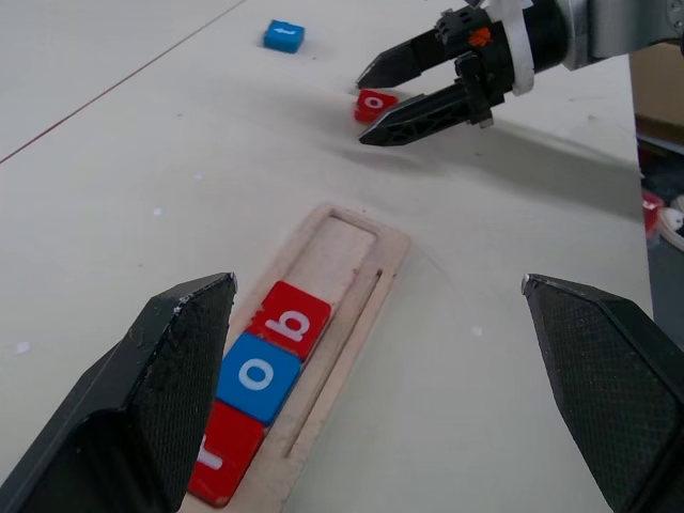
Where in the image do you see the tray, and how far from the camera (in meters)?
[352,242], 0.240 meters

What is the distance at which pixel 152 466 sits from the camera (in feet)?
0.204

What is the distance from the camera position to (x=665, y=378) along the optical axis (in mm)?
60

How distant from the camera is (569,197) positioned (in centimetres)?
29.7

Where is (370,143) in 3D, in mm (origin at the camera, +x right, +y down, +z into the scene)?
(20, -80, 294)

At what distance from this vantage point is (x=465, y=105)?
0.261m

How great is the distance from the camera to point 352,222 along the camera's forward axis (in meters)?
0.248

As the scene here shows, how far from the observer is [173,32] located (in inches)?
13.79

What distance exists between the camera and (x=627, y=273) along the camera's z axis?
26.0cm

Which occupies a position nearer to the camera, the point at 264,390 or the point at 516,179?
the point at 264,390

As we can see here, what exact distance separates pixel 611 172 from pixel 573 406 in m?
0.310

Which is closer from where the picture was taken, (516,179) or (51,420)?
(51,420)

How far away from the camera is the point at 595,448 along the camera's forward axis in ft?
0.248

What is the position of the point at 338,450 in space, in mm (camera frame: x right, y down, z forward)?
(-2, 79, 174)

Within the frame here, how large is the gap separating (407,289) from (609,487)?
0.521 feet

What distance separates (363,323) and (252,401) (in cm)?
6.6

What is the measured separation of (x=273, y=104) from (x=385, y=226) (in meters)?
0.135

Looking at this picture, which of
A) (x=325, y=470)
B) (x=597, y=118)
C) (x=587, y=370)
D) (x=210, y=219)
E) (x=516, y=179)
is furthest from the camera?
(x=597, y=118)
